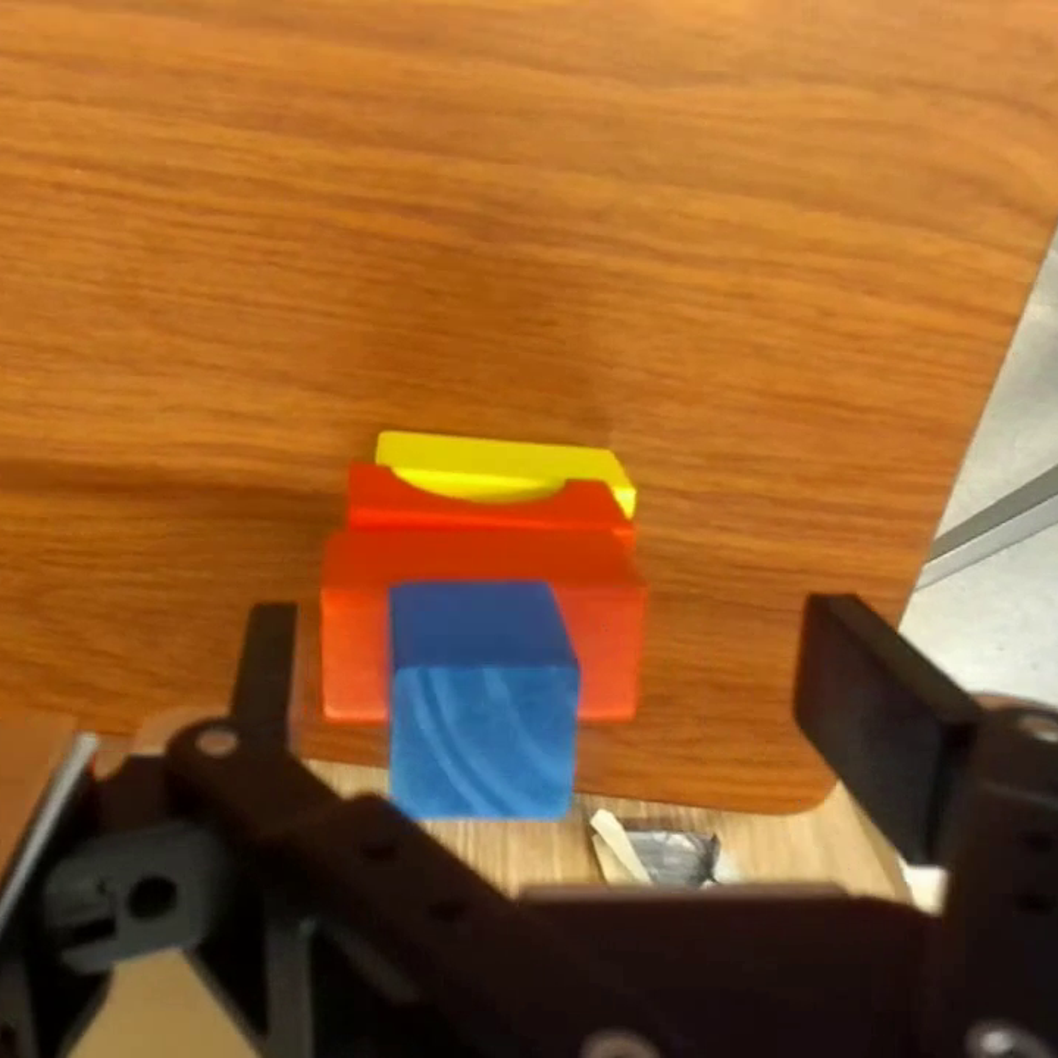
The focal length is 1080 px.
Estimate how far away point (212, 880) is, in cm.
11.3
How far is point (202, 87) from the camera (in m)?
0.24
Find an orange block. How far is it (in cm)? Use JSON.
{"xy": [387, 504], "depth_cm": 24.3}
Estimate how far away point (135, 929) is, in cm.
11.1
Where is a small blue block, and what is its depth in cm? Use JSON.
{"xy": [485, 670], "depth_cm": 18.5}
